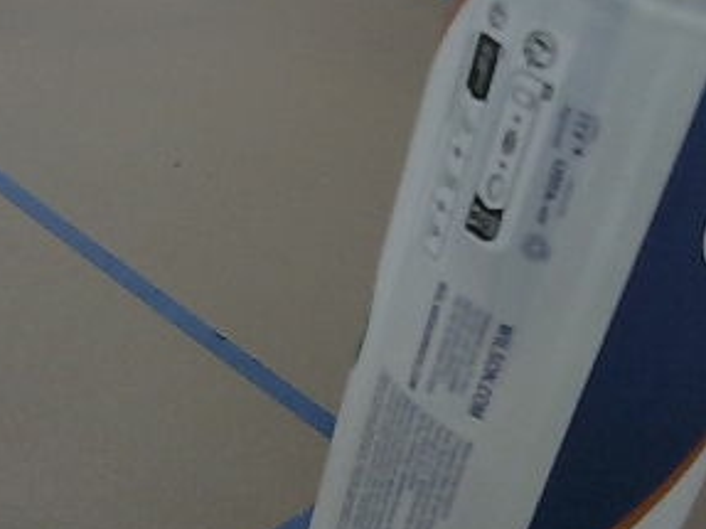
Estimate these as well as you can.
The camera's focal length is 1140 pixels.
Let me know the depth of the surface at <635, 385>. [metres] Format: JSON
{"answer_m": 0.182}

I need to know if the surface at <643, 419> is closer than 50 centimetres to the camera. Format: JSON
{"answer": true}

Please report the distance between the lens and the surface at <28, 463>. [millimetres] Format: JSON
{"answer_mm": 339}

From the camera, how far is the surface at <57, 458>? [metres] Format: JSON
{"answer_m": 0.343}

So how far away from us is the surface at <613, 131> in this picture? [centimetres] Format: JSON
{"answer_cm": 16.3}

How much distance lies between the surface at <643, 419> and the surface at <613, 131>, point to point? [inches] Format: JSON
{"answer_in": 2.0}

